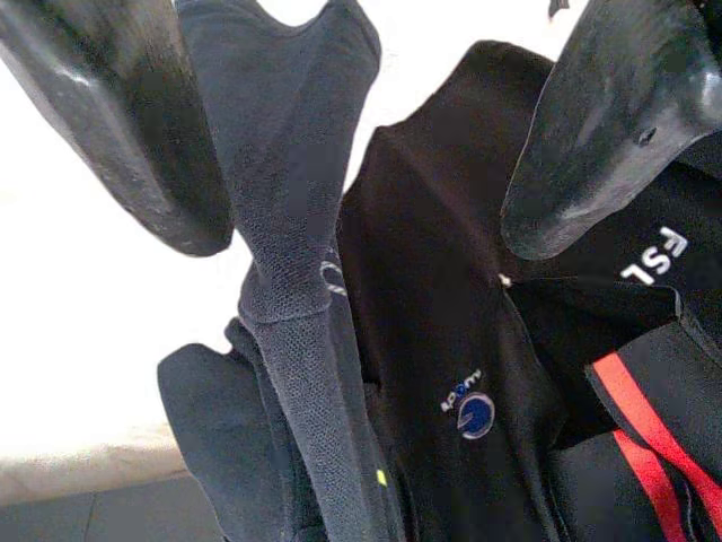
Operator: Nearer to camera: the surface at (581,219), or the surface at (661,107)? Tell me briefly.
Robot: The surface at (661,107), it seems.
